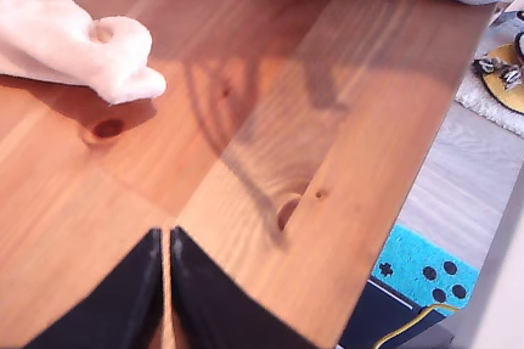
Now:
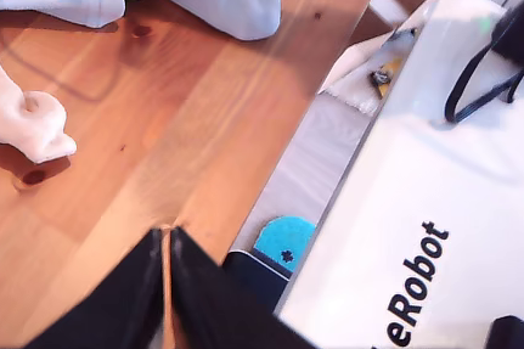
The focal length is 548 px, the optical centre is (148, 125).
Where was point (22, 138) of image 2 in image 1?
[92, 68]
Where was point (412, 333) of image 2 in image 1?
out of view
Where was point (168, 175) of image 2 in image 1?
[292, 127]
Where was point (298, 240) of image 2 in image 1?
[398, 252]
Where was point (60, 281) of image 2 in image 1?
hidden
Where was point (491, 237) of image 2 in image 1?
out of view
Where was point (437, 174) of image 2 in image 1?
out of view
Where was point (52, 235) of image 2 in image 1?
[136, 204]
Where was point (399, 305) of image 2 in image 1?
out of view
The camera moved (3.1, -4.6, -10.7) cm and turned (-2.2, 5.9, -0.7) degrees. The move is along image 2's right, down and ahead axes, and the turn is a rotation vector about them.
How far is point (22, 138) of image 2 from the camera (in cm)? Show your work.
Match in image 1: (92, 68)
Lens distortion: small
Without the rotation = (92, 68) rotated by (2.2, -5.9, 0.7) degrees = (35, 44)
Disparity in y = 44 - 138 = -94 px
Pixels from centre = 44 - 125 = -81 px
Depth = (focal length * move down - pixels from centre * move ahead) / disparity = (548 * (-4.6) - (-81) * (-10.7)) / (-94) = (-2520.8 - 866.7) / (-94) = -3387.5 / (-94) = 36.0 cm
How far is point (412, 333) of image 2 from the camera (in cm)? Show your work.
Match in image 1: out of view, so can't triangulate
Depth: about 35.3 cm
